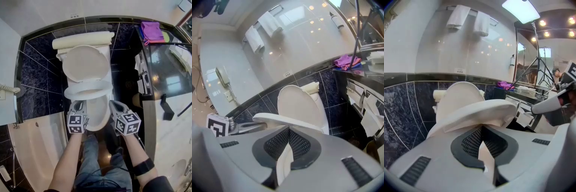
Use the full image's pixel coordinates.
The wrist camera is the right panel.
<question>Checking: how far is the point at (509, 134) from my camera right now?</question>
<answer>From the viewpoint of this photo, the point at (509, 134) is 6.3 cm away.</answer>
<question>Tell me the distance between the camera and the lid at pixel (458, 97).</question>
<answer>From the viewpoint of this photo, the lid at pixel (458, 97) is 33.3 cm away.</answer>
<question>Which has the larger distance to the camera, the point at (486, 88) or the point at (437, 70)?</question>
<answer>Between the point at (486, 88) and the point at (437, 70), the more distant from the lens is the point at (486, 88).</answer>
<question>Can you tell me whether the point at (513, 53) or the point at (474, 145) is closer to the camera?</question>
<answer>The nearer to the camera, of the point at (513, 53) and the point at (474, 145), is the point at (474, 145).</answer>
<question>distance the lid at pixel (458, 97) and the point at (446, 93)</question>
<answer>The segment joining the lid at pixel (458, 97) and the point at (446, 93) has a length of 7.7 cm.</answer>
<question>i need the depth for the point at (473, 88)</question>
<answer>The camera's distance to the point at (473, 88) comes out to 36.2 cm.</answer>
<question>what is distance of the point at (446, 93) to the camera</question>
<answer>The z-distance from the camera to the point at (446, 93) is 29.1 cm.</answer>
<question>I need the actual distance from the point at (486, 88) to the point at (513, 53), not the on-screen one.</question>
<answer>As the crow flies, the point at (486, 88) to the point at (513, 53) is 70.4 cm.</answer>
